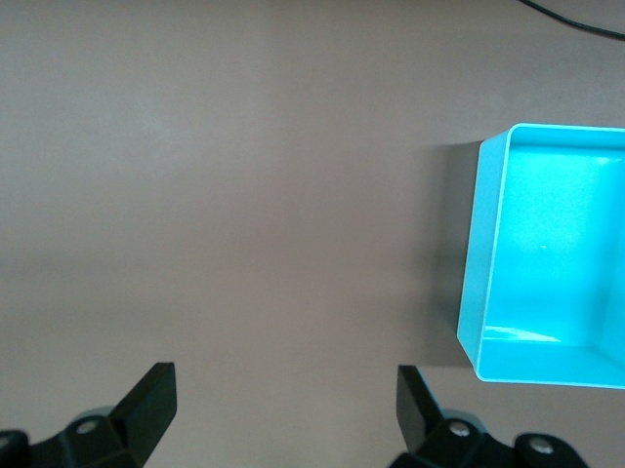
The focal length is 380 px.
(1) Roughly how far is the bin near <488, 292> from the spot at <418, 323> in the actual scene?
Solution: ~15.3 cm
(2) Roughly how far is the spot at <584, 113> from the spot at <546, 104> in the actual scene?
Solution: ~5.5 cm
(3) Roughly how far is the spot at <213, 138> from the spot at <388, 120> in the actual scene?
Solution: ~24.9 cm
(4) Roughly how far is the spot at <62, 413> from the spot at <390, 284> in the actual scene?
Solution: ~57.0 cm
